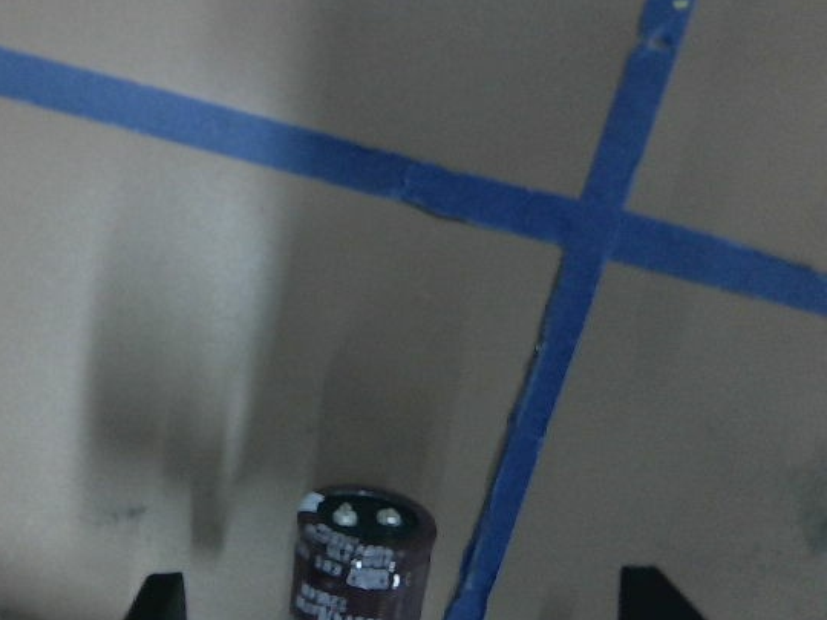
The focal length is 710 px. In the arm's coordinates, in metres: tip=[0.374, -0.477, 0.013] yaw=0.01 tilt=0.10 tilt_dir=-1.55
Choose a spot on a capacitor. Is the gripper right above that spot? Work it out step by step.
Capacitor: pixel (360, 596)
Spot straight below the gripper: (395, 585)
Gap right in the image ≈ -0.008 m
Gap up in the image ≈ 0.009 m
Image right, in the arm's axes = (cos(yaw), sin(yaw)) = (cos(0.01), sin(0.01)) = (1.000, 0.010)
Image up, in the arm's axes = (-sin(yaw), cos(yaw)) = (-0.010, 1.000)
Move = gap right × image right + gap up × image up = -0.008 × (1.000, 0.010) + 0.009 × (-0.010, 1.000) = (-0.008, 0.009) m
Goal = tip + move = (0.374, -0.477) + (-0.008, 0.009) = (0.366, -0.468) m
Distance to move = √((-0.008)² + 0.009²) = 0.012 m
Lined up (within 0.02 m)? 0.012 < 0.02, so yes
